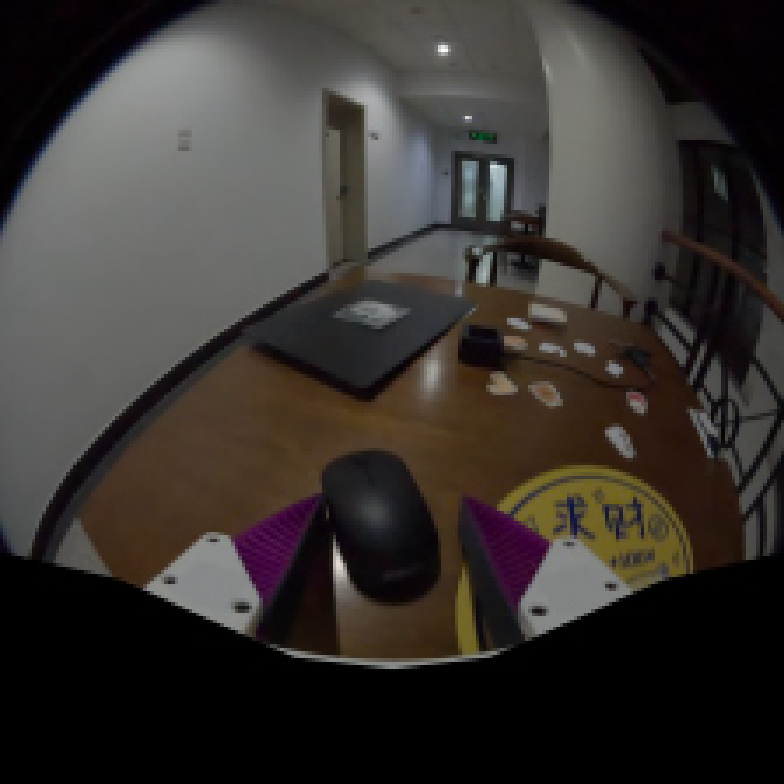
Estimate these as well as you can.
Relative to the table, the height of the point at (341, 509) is 5.0 cm.
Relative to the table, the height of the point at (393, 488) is 5.4 cm.
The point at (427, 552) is 3.7 cm above the table.
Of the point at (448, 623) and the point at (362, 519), the point at (448, 623) is lower.
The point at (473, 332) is 3.0 cm above the table.
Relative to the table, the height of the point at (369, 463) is 5.4 cm.
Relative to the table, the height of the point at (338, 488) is 5.2 cm.
